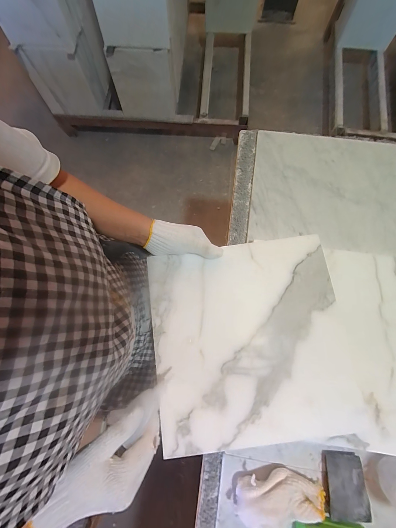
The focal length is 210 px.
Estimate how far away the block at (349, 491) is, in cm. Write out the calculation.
Opposite edges: (338, 450), (350, 523)
Actual size ≈ 10.6 cm
Size in pixels = √((350 − 338)² + (523 − 450)²) = 74 px
Depth = focal length × actual size / size in pixels = 210 × 10.6 / 74 = 30.1 cm
